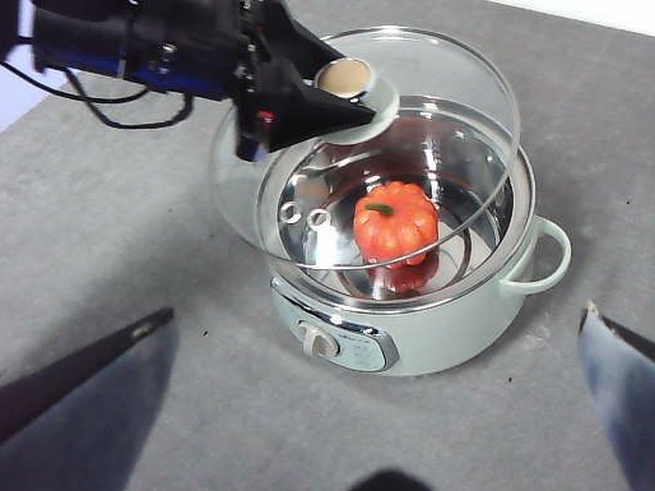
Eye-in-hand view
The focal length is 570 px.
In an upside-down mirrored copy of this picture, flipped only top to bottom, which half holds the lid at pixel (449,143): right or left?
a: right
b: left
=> a: right
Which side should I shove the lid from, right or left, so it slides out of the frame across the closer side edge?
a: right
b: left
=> b: left
